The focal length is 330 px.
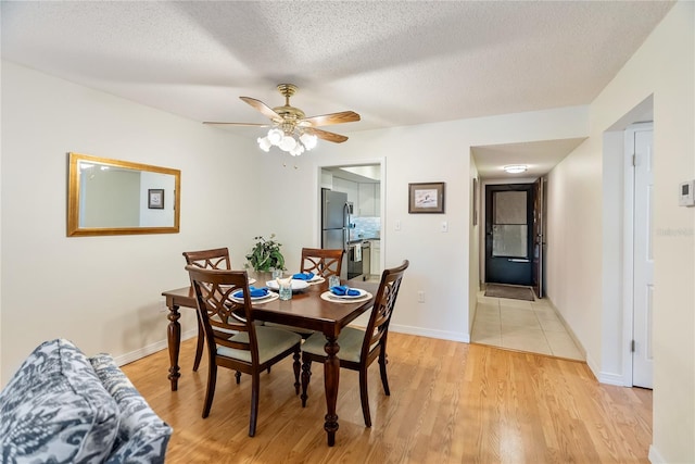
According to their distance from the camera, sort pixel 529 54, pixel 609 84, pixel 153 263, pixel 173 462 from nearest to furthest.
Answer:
pixel 173 462 < pixel 529 54 < pixel 609 84 < pixel 153 263

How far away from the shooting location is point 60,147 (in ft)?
7.94

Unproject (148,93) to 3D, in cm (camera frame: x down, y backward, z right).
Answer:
(-114, -272, -164)

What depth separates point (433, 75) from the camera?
2.33 metres

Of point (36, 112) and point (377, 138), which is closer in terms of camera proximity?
point (36, 112)

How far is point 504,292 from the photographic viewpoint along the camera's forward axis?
5488 millimetres

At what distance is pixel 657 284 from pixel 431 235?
76.7 inches

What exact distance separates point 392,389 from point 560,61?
249 centimetres

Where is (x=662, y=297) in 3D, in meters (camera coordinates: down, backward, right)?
(0.32, -1.62, 1.55)

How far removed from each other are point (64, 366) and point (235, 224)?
319 centimetres

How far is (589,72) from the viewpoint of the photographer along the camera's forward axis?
7.41 feet

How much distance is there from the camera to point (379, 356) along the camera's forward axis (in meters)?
2.29

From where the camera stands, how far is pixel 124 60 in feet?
6.98

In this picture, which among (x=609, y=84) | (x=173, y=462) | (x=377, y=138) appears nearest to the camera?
(x=173, y=462)

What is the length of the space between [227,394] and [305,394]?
1.91 feet

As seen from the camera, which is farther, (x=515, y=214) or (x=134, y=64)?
(x=515, y=214)

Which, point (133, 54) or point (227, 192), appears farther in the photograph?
point (227, 192)

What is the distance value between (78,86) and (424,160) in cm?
305

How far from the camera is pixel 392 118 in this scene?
3316mm

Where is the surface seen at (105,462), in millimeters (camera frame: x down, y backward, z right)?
(493, -706, -518)

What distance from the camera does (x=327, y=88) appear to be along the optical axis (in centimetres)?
256

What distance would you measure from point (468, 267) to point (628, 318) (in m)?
1.27

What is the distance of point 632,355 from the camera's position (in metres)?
2.42
